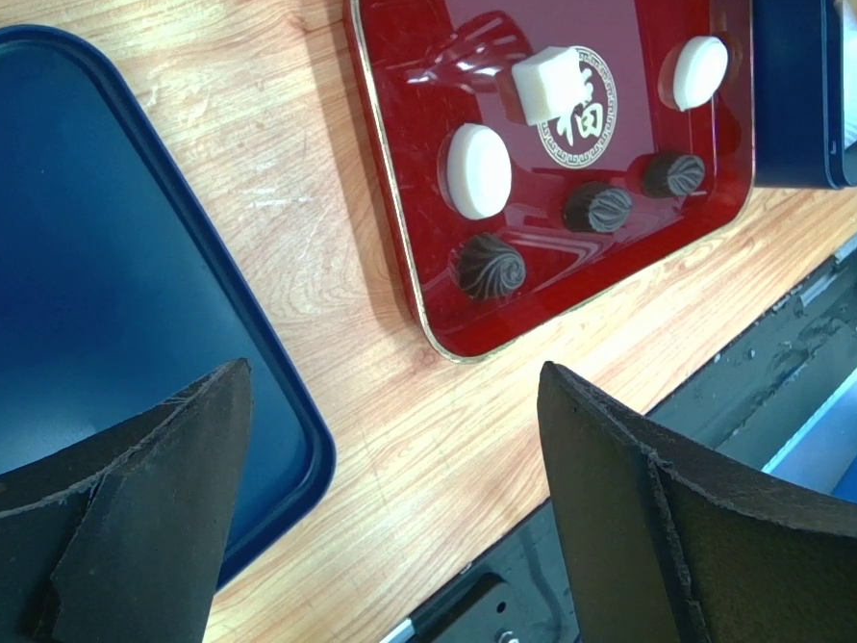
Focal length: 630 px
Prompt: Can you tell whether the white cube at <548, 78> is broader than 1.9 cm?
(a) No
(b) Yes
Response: b

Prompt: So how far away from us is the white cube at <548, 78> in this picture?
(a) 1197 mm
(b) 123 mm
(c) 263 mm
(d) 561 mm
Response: c

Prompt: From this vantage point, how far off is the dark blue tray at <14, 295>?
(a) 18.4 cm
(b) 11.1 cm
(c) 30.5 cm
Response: a

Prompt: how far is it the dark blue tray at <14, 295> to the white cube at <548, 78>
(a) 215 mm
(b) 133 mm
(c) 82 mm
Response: a

